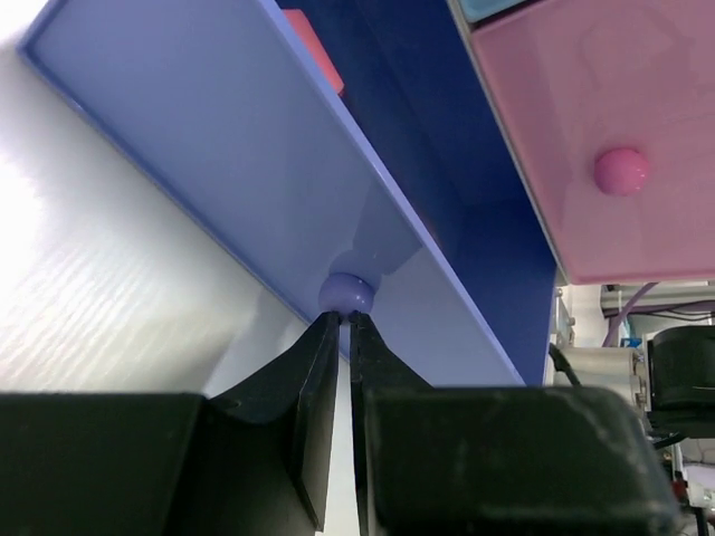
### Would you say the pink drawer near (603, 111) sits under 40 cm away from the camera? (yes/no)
Yes

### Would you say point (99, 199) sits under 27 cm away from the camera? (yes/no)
Yes

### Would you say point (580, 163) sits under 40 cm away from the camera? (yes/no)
Yes

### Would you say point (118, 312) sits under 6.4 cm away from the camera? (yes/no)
No

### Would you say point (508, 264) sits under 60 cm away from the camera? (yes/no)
Yes

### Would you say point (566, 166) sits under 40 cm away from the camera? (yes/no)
Yes

